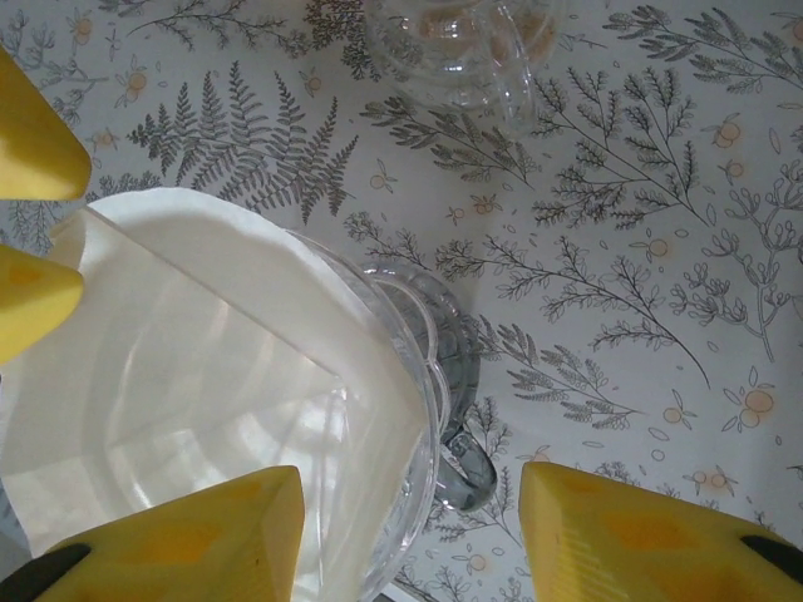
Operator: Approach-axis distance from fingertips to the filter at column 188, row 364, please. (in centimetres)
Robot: Around 5.7 centimetres forward.
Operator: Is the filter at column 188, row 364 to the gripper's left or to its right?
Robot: Looks like left.
